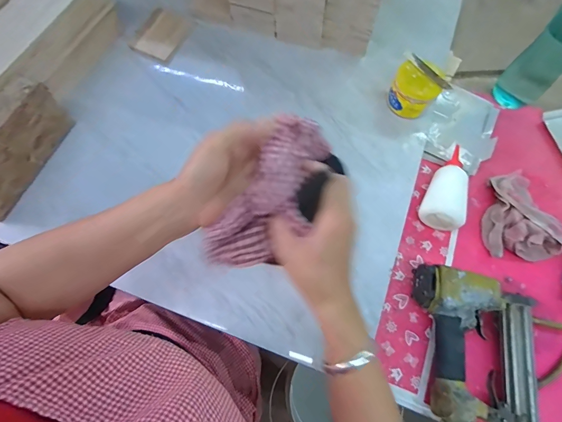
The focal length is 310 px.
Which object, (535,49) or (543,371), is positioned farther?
(535,49)

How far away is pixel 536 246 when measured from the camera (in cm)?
49.5

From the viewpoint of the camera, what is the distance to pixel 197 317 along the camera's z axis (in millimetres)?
470

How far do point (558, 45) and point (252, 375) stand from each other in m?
0.720

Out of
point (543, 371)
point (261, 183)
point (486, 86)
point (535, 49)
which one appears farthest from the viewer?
point (486, 86)

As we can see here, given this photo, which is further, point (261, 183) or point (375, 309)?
point (375, 309)

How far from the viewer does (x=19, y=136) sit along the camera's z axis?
47.3 cm

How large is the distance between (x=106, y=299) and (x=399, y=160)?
1.873ft

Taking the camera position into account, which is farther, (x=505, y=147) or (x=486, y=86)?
(x=486, y=86)

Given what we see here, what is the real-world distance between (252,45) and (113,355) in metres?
0.583

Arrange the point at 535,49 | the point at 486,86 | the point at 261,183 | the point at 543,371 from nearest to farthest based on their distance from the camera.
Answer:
the point at 261,183, the point at 543,371, the point at 535,49, the point at 486,86

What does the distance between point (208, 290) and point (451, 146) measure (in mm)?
493

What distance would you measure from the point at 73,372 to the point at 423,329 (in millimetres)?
433

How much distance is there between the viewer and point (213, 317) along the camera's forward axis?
0.469 metres

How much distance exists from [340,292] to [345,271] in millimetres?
20

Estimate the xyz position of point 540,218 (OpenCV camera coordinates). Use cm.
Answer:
(41.0, 1.1, 49.8)

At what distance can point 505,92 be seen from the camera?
0.596 meters

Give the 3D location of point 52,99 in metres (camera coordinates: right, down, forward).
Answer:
(-0.366, -0.179, 0.503)

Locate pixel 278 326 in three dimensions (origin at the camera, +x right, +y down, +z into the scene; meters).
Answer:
(-0.003, 0.167, 0.455)

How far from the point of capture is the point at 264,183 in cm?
29.8

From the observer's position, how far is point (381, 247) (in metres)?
0.487

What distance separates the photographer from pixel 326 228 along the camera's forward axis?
294 mm

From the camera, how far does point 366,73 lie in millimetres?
591
